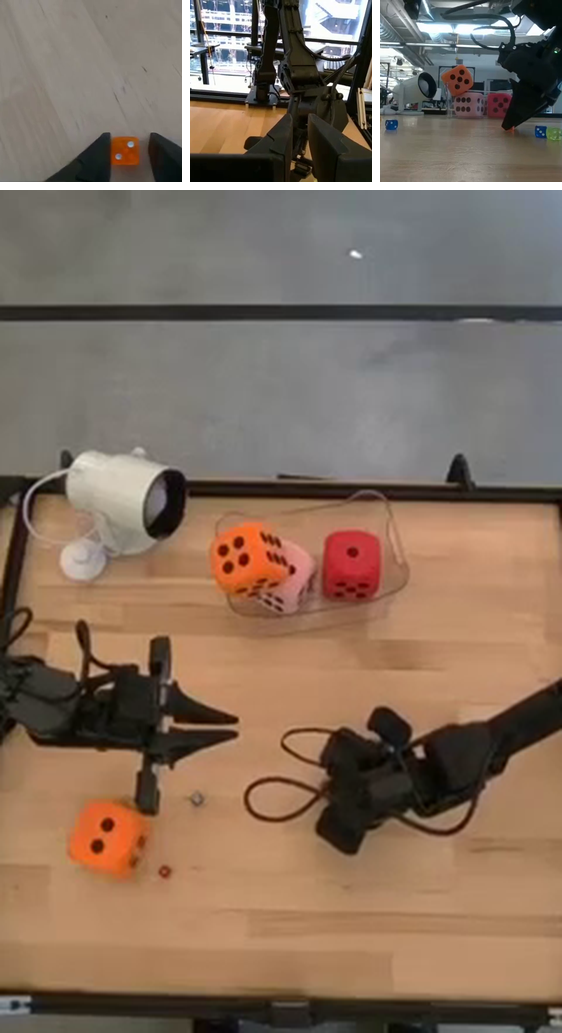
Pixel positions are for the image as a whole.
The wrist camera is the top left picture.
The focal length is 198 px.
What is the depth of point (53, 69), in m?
0.116
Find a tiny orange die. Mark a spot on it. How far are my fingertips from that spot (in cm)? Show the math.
Where the fingertips would meet: at (133, 141), depth ≈ 10.9 cm
Tiny orange die: at (125, 151), depth ≈ 9.5 cm
Forward = object depth - fingertip depth = 9.5 - 10.9 = -1.4 cm
Right of the fingertips ≈ -0.5 cm
Down from the fingertips ≈ 0.2 cm
Straight-line distance = sqrt(forward^2 + right^2 + down^2) = sqrt((-1.4)^2 + (-0.5)^2 + 0.2^2) = 1.5 cm
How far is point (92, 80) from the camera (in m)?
0.112
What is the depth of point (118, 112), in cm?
10.7
